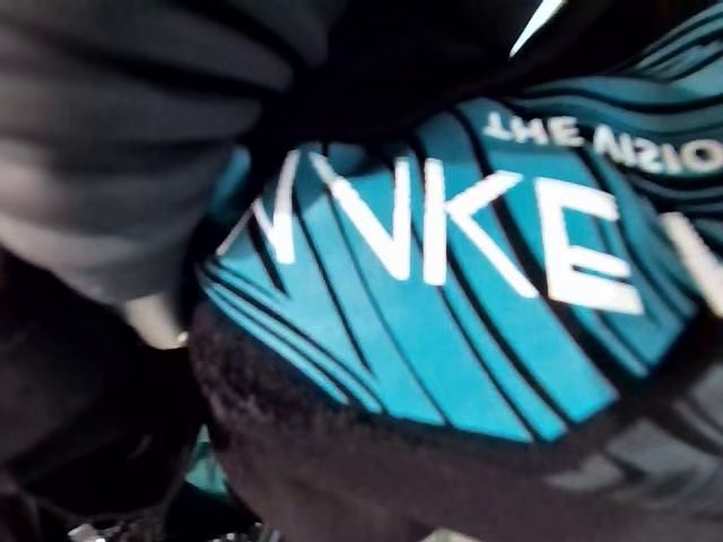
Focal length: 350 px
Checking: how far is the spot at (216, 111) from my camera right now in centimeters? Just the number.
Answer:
6.2
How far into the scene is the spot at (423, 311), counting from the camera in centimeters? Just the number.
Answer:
7.4
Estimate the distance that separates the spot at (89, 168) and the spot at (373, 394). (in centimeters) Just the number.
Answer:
6.2
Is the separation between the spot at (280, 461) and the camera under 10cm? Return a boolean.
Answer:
true
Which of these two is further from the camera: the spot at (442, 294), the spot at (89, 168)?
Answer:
spot at (442, 294)
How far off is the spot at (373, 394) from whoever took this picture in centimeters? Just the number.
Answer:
7.3
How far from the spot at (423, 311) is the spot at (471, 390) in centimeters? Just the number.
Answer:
1.8
